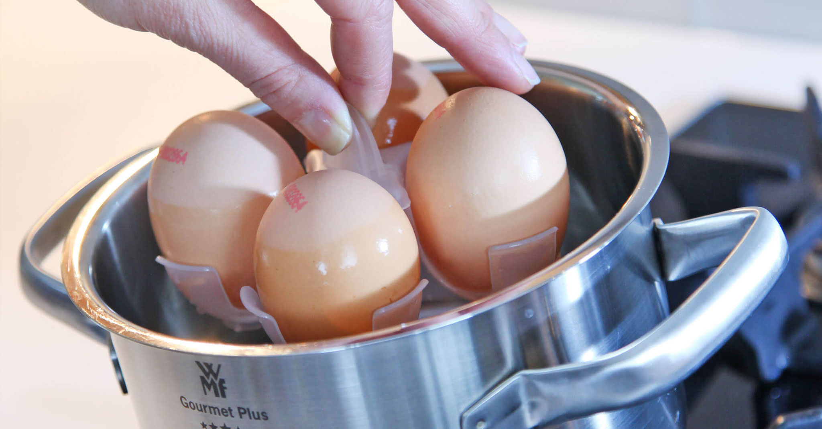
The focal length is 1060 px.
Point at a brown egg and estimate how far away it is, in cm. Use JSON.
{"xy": [484, 182], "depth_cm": 29.1}
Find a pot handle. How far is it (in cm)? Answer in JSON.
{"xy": [666, 338], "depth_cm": 25.0}
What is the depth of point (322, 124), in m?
0.304
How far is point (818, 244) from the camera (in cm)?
39.2
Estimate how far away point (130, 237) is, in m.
0.350
